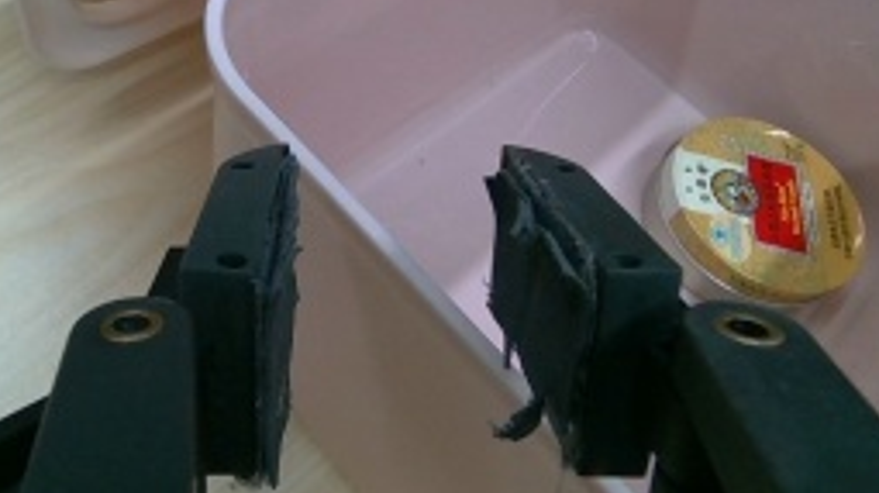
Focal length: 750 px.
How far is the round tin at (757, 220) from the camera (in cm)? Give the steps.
Actual size: about 6.8 cm
Opposite edges: (697, 128), (810, 301)
Size in the image = sqrt((810 - 697)^2 + (301 - 128)^2) = 207 px
Distance from the camera = focal length * actual size / size in the image = 750 * 6.8 / 207 = 24.6 cm
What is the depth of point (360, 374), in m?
0.146
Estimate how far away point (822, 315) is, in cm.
25.7
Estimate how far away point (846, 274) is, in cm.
24.5
